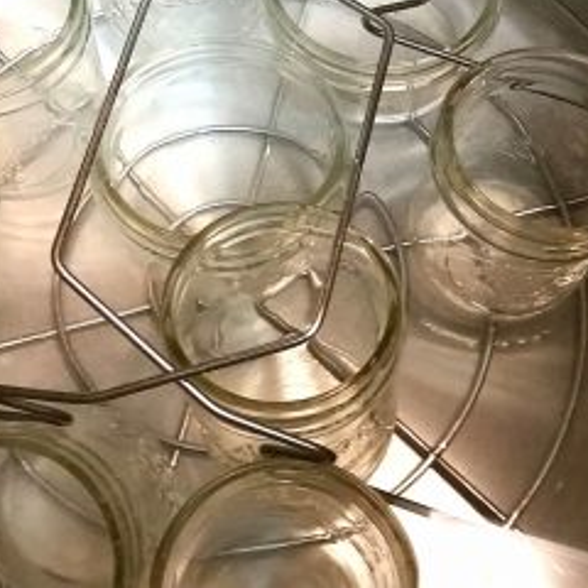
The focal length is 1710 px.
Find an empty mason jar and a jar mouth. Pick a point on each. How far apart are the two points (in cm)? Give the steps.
Empty mason jar: pixel (527, 187), depth: about 47.7 cm
Jar mouth: pixel (184, 131), depth: about 48.8 cm
Offset in the image plane: about 9.8 cm
Depth offset = 48.8 - 47.7 = 1.1 cm
Total distance = sqrt(offset in the image plane^2 + depth offset^2) = sqrt(9.8^2 + 1.1^2) = 9.9 cm
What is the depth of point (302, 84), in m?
0.481
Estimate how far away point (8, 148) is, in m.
0.489
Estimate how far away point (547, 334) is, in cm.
46.6
